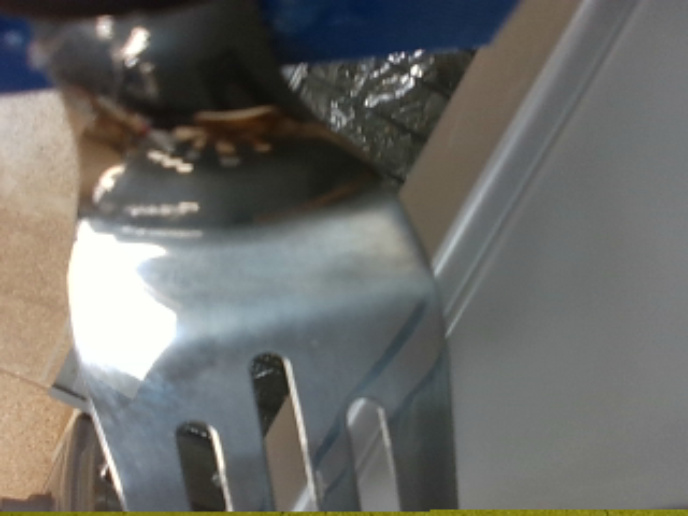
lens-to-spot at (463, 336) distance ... 14 centimeters
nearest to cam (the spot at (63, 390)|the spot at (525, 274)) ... The spot at (525, 274)
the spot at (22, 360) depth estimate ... 38 centimeters
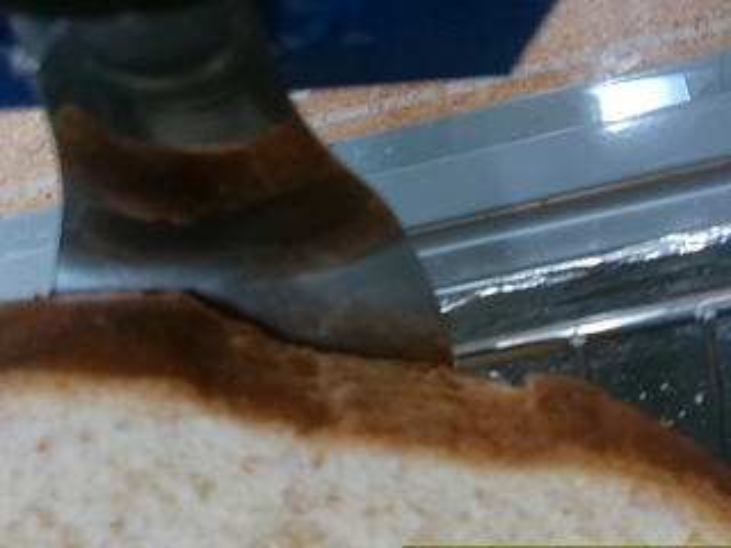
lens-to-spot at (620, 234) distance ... 14 centimeters
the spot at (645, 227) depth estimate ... 14 centimeters
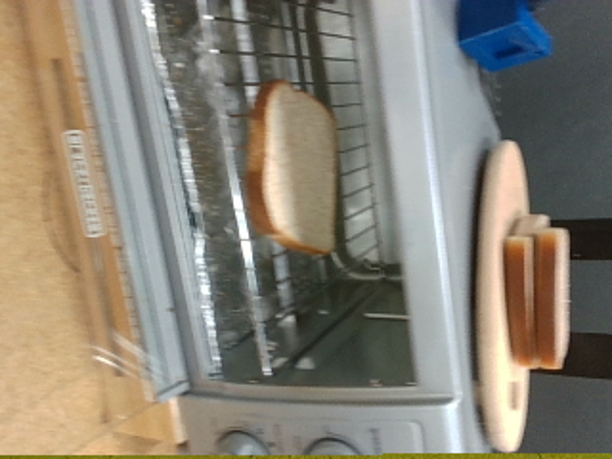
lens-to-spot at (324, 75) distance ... 50 centimeters
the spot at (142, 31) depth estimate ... 35 centimeters
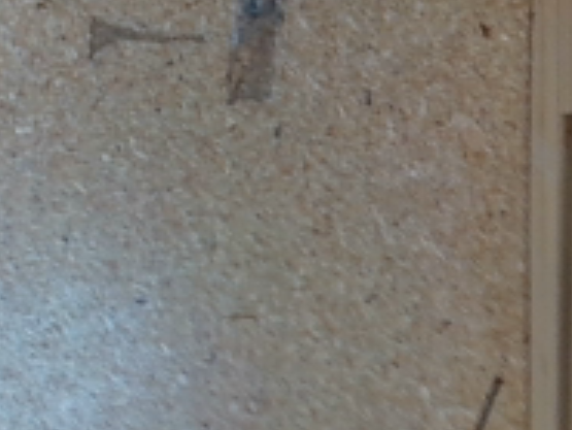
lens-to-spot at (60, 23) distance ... 23 centimeters
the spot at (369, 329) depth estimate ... 25 centimeters
